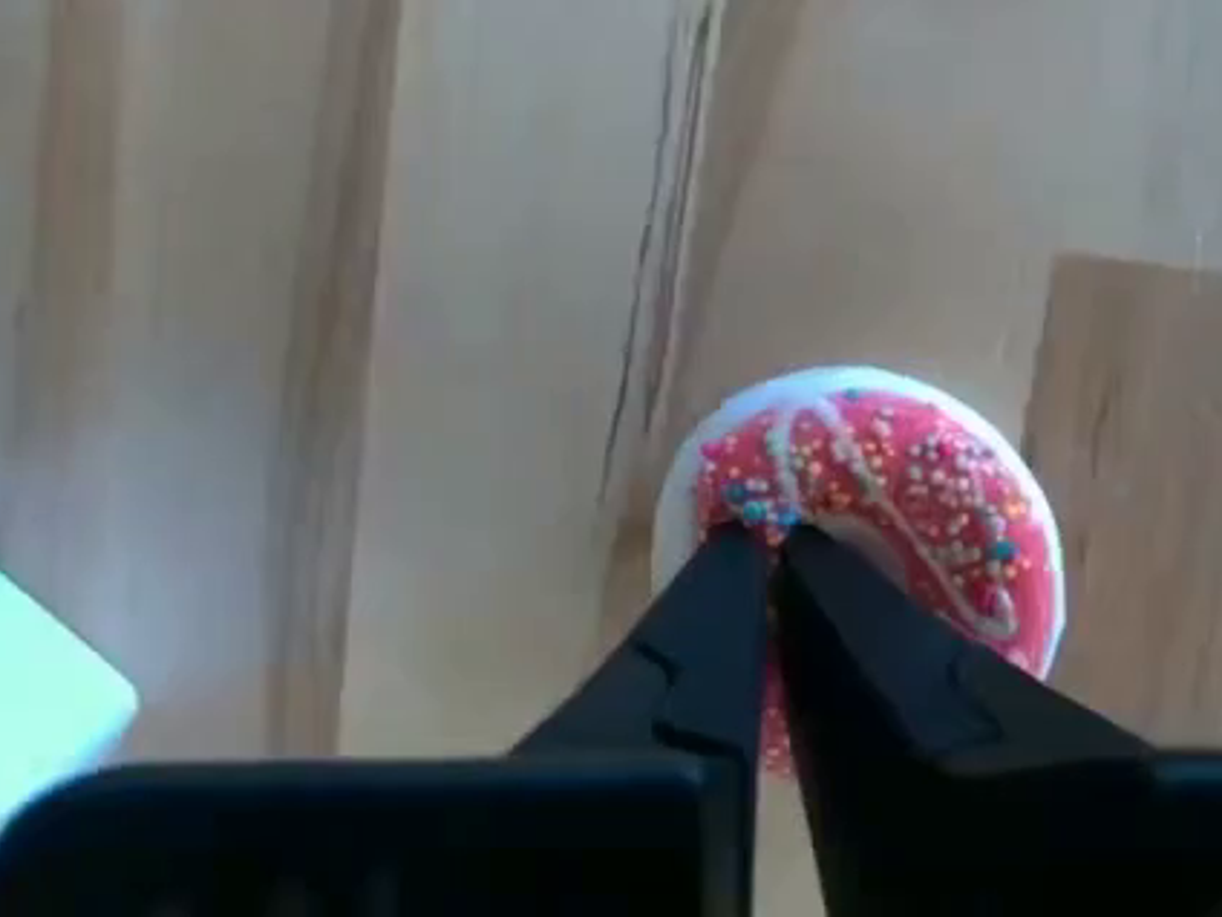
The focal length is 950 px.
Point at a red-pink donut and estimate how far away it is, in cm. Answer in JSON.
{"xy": [843, 451], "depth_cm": 10.0}
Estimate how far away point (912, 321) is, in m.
0.118
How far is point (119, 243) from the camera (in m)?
0.141
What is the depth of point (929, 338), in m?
0.118
